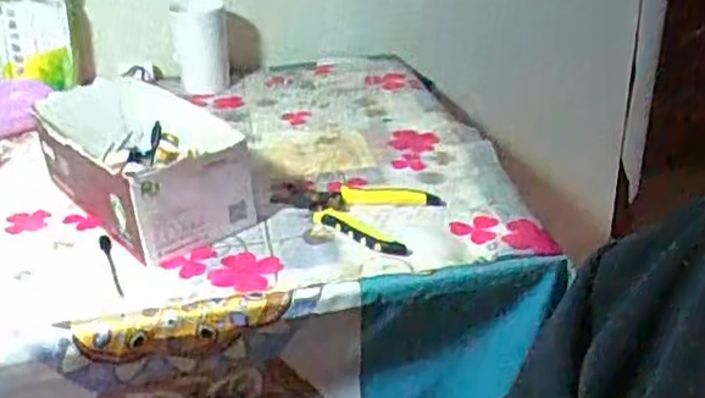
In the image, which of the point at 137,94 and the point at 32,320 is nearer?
the point at 32,320

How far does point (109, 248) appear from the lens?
0.766 meters

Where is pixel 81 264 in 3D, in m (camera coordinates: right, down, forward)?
(-0.254, 0.061, 0.745)

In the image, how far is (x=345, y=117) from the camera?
1.034m

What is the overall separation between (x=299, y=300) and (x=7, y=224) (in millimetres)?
321

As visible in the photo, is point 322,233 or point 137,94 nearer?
point 322,233

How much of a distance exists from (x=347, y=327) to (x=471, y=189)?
216 millimetres

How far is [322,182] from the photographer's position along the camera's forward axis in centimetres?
86.1

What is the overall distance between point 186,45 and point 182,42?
0.074 ft

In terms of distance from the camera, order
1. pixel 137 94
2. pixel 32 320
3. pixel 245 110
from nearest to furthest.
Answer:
1. pixel 32 320
2. pixel 137 94
3. pixel 245 110

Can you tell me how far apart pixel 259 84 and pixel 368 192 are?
1.183 ft

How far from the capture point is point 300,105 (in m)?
1.077

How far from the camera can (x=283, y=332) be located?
0.711m

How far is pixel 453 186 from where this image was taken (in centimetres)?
84.3

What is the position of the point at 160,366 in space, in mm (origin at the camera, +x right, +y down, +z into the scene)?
(-170, 149, 703)

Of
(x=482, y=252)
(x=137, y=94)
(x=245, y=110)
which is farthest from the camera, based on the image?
(x=245, y=110)

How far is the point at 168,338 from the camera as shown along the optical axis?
2.225ft

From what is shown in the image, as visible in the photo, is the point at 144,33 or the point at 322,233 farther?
the point at 144,33

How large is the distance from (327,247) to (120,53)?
0.620 meters

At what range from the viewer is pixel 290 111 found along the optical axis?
3.487 feet

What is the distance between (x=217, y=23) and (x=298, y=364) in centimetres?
58.0

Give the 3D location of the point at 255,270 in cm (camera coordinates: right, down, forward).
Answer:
(-8.9, 6.5, 72.5)

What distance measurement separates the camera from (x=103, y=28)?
1138 millimetres
